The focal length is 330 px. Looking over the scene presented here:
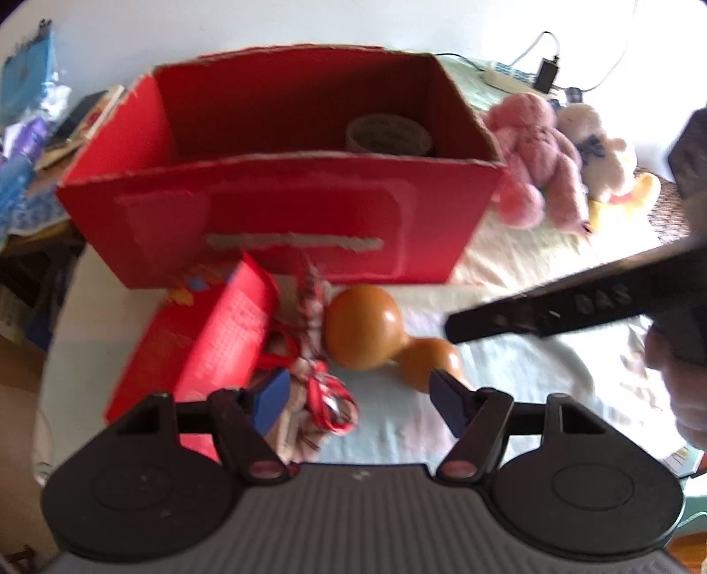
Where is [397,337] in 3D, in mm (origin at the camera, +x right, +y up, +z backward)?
(20, -27, -202)

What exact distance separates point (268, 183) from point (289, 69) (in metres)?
0.188

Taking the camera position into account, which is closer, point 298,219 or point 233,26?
point 298,219

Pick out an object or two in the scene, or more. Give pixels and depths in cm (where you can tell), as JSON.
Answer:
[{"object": "pink plush toy", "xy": [539, 164], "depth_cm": 24.8}, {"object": "flat red packet", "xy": [212, 345], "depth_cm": 16.3}, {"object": "brown gourd", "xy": [365, 327], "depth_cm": 19.5}, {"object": "red-and-white braided cord", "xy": [316, 353]}, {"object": "open red cardboard box", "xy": [274, 230], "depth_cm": 19.9}, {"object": "charger", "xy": [545, 76], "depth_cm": 44.1}]

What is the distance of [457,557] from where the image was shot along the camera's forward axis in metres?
0.037

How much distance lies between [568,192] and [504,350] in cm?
15.2

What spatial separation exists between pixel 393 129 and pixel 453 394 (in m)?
0.292

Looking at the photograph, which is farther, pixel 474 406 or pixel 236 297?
pixel 236 297

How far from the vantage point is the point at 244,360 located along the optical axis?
0.607 feet

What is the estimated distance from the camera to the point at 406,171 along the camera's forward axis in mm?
167

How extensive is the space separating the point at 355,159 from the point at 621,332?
0.317m

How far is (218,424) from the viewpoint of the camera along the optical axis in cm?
7.6

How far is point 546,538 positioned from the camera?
0.121 feet

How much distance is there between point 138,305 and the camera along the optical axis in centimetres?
24.0

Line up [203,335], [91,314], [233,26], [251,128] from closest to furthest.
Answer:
[203,335] < [91,314] < [251,128] < [233,26]

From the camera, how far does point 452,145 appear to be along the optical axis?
23.4 centimetres

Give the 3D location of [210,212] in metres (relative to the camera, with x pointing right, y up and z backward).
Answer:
(-0.092, 0.049, -0.178)

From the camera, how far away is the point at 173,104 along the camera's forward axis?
0.886ft
